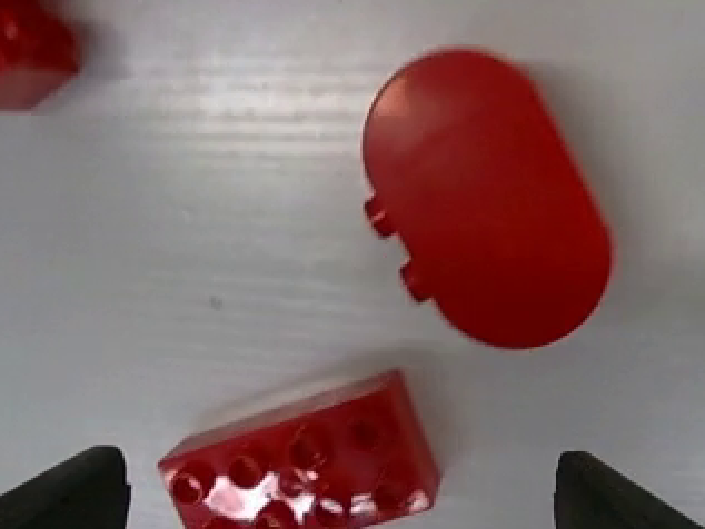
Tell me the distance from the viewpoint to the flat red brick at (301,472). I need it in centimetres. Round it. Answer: Around 21 centimetres.
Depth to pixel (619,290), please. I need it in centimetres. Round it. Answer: Pixel (619,290) sits about 20 centimetres away.
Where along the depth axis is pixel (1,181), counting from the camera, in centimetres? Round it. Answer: About 23 centimetres.
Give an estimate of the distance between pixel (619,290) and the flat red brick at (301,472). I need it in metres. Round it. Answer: Roughly 0.09 metres in a straight line.
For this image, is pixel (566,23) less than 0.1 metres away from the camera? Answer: no
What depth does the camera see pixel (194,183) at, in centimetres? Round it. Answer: Roughly 22 centimetres from the viewpoint.
